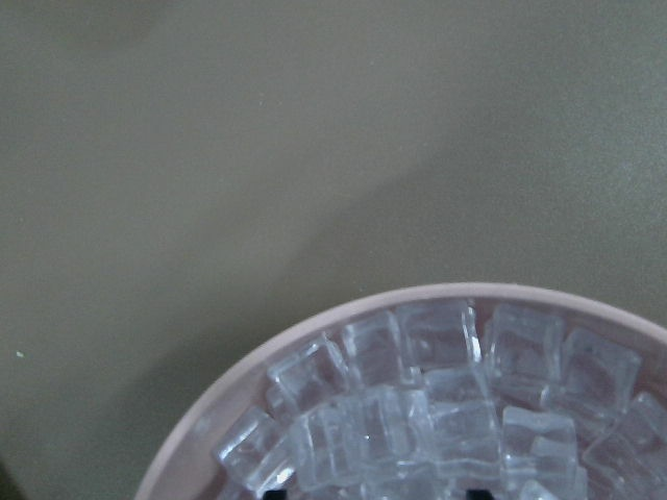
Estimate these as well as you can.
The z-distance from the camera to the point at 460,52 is 8.7 in.
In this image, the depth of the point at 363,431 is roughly 6.1 in.
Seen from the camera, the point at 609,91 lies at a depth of 8.4 in.
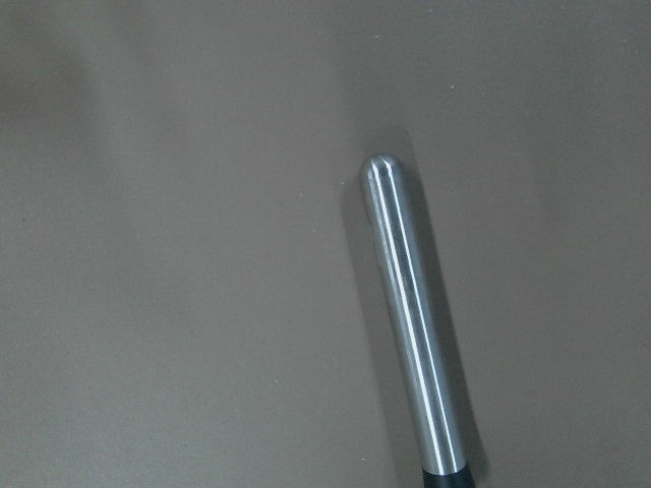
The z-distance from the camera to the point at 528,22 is 10.2 in.
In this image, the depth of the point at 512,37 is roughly 10.2 in.
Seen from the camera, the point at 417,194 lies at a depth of 10.4 in.
